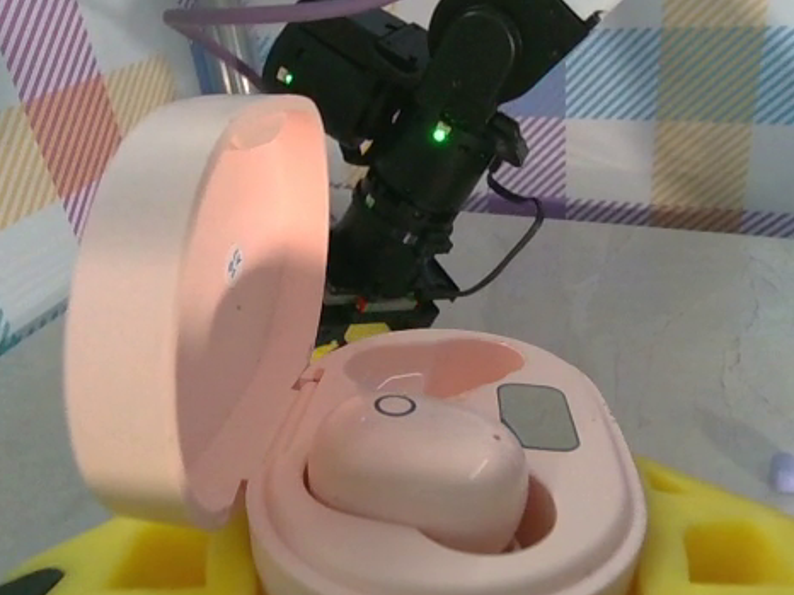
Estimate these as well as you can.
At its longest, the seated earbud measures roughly 0.02 m.
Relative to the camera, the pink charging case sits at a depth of 0.08 m.
